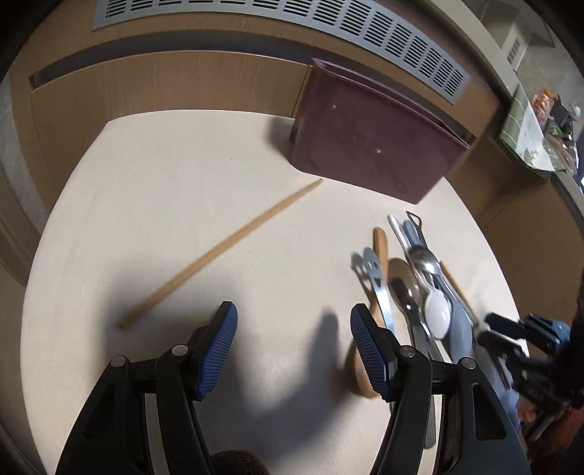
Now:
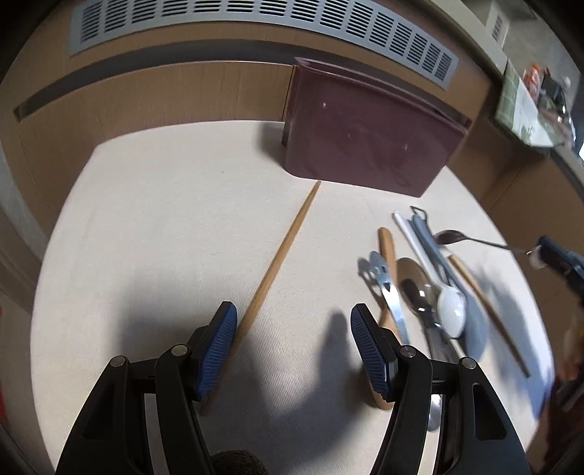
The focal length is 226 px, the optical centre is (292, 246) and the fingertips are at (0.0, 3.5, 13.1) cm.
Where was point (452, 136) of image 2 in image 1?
[454, 149]
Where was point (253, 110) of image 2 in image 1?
[266, 104]
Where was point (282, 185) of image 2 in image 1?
[286, 178]
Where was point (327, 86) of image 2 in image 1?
[339, 88]
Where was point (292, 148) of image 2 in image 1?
[299, 144]
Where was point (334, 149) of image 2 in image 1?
[340, 149]
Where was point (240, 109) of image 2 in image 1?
[253, 102]
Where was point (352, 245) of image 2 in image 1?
[347, 240]
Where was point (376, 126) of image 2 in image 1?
[381, 132]
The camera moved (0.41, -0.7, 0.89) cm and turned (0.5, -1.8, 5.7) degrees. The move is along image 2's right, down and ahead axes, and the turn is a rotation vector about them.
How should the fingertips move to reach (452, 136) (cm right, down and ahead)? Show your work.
Match in image 1: (454, 149)
Lens distortion: too large to triangulate
Estimated depth ~ 16.7 cm
Right of the camera ~ 16.4 cm
Down from the camera ~ -11.3 cm
From the fingertips = (right, down, depth) - fingertips = (16.4, -11.3, 16.7) - (0.0, 3.5, 13.1) = (16.4, -14.8, 3.6) cm
Is that point where the fingertips would close? no
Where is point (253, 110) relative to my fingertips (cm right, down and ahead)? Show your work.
Match in image 1: (266, 104)
Lens distortion: too large to triangulate
Estimated depth ~ 25.9 cm
Right of the camera ~ -5.3 cm
Down from the camera ~ -18.2 cm
From the fingertips = (right, down, depth) - fingertips = (-5.3, -18.2, 25.9) - (0.0, 3.5, 13.1) = (-5.3, -21.7, 12.8) cm
Is that point where the fingertips would close? no
